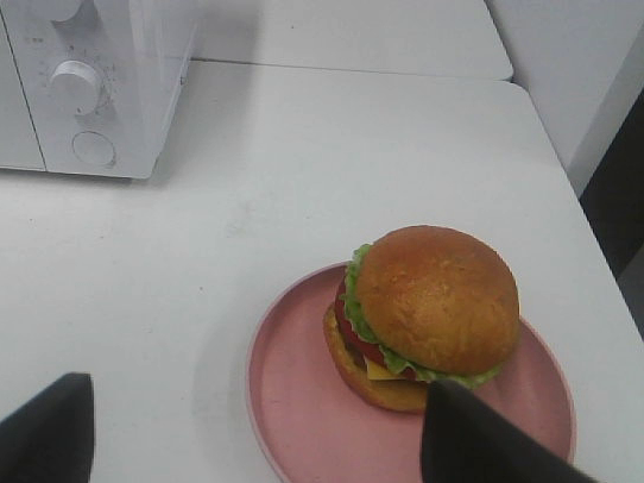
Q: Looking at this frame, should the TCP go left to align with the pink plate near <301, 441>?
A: no
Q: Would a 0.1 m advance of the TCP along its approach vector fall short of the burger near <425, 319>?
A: yes
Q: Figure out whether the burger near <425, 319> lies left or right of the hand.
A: right
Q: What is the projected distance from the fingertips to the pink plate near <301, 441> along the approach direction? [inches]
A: 8.0
